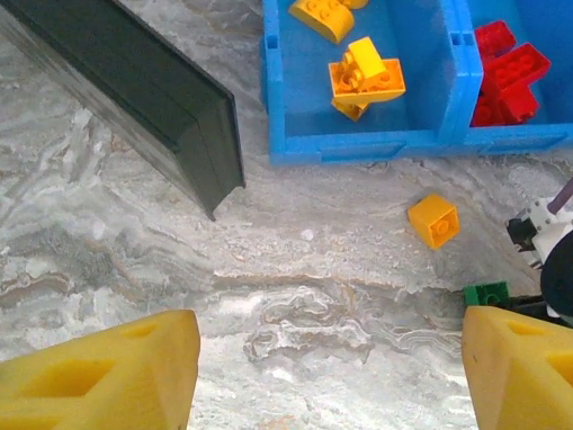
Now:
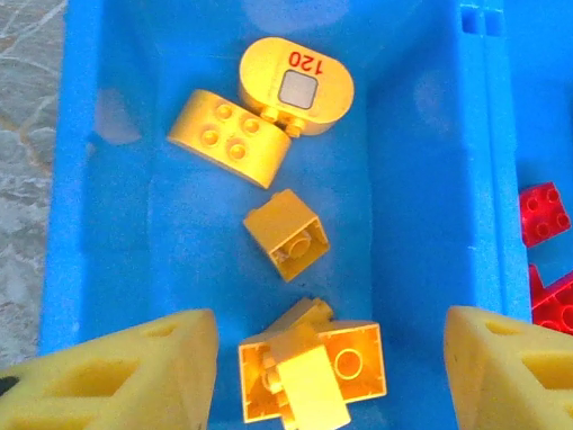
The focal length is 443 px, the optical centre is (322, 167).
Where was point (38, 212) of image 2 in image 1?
[216, 50]
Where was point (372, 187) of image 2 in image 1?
[394, 32]
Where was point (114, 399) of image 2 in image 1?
on the gripper
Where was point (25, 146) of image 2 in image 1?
[206, 20]
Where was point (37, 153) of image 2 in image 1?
[213, 23]
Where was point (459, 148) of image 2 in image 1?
out of view
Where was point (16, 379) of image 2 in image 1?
on the gripper
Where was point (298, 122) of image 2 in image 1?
out of view
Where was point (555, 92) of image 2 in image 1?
out of view
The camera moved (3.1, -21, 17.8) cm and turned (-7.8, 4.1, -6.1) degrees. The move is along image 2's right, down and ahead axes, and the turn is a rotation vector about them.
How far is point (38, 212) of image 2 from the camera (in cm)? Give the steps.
In image 1: (216, 50)
Lens distortion: small
Corrected for the turn = (216, 50) rotated by (7.8, -4.1, 6.1) degrees = (193, -34)
Shift in y = -34 - 212 = -246 px
Pixels from centre = -34 - 167 = -201 px
Depth = (focal length * move down - pixels from centre * move ahead) / shift = (443 * (-21) - (-201) * 17.8) / (-246) = (-9303 - (-3577.8)) / (-246) = -5725.2 / (-246) = 23.3 cm
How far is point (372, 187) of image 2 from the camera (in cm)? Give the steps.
In image 1: (394, 32)
Lens distortion: small
Corrected for the turn = (394, 32) rotated by (7.8, -4.1, 6.1) degrees = (382, -28)
Shift in y = -28 - 187 = -215 px
Pixels from centre = -28 - 167 = -195 px
Depth = (focal length * move down - pixels from centre * move ahead) / shift = (443 * (-21) - (-195) * 17.8) / (-215) = (-9303 - (-3471)) / (-215) = -5832 / (-215) = 27.1 cm
